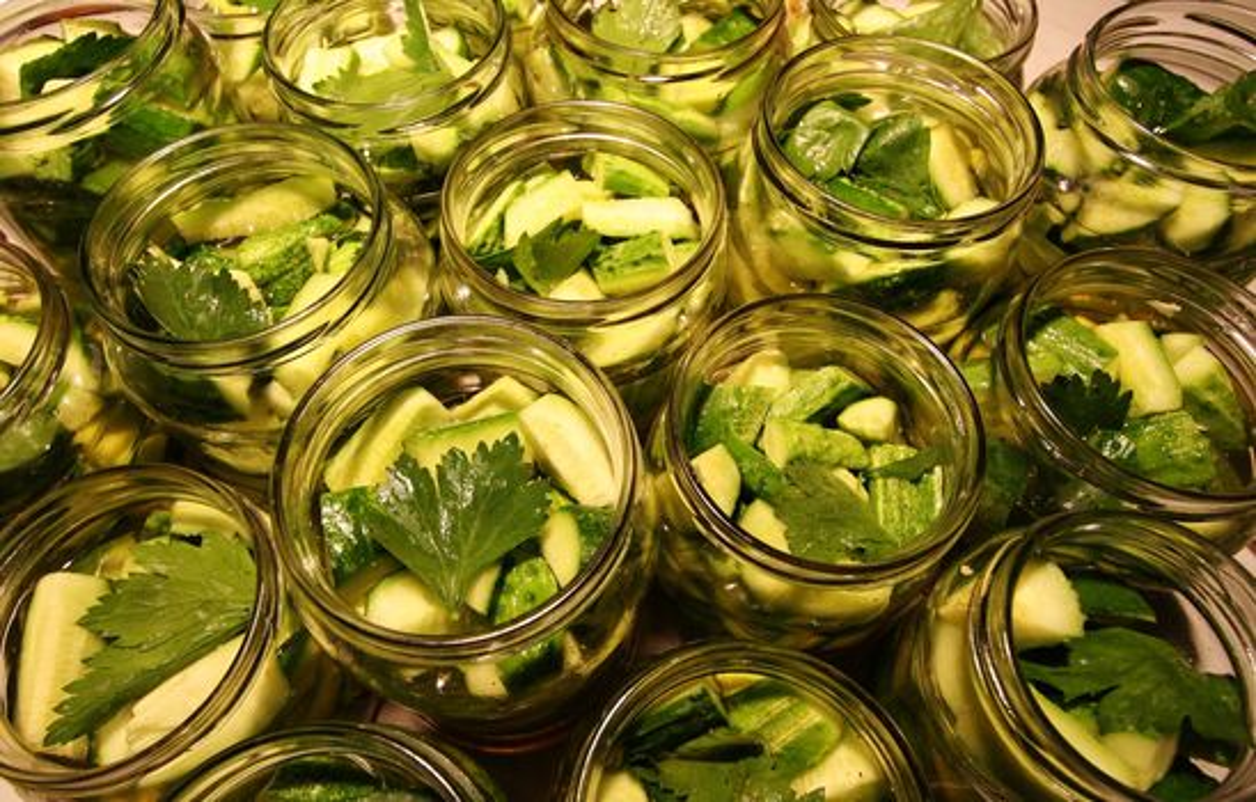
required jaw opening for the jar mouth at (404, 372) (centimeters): 8.4
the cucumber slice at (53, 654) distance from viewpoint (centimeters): 31.8
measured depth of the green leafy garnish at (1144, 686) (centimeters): 29.8
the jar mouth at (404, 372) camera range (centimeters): 33.0
